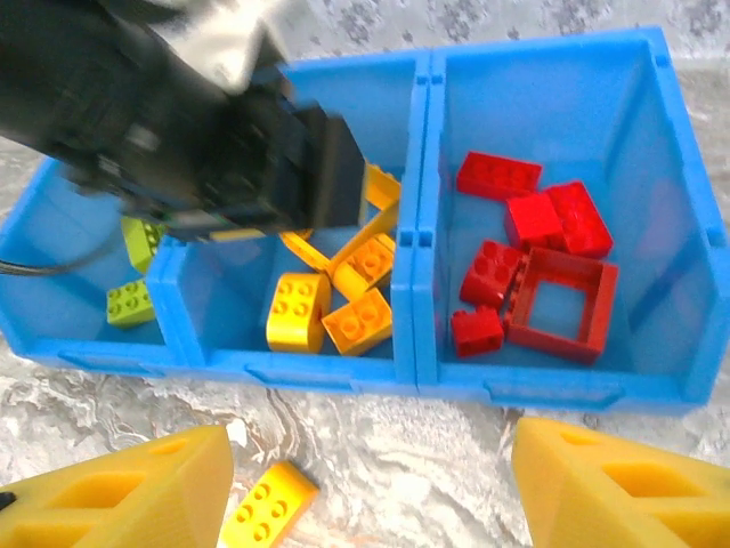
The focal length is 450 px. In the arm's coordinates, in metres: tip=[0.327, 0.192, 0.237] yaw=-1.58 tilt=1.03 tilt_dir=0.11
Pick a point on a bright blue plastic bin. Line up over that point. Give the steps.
Bright blue plastic bin: at (536, 388)
Going straight down, the gripper lands at: (443, 520)
Offset right in the image ≈ 0.062 m
Offset up in the image ≈ 0.061 m
Image right, in the arm's axes = (cos(yaw), sin(yaw)) = (cos(-1.58), sin(-1.58)) = (-0.009, -1.000)
Image up, in the arm's axes = (-sin(yaw), cos(yaw)) = (1.000, -0.009)
Move = offset right × image right + offset up × image up = 0.062 × (-0.009, -1.000) + 0.061 × (1.000, -0.009) = (0.060, -0.063) m
New position = tip + move = (0.327, 0.192) + (0.060, -0.063) = (0.387, 0.129) m
Distance to move = √(0.060² + (-0.063)²) = 0.087 m
Lined up to begin with (within 0.02 m)? 0.087 ≥ 0.02, so no
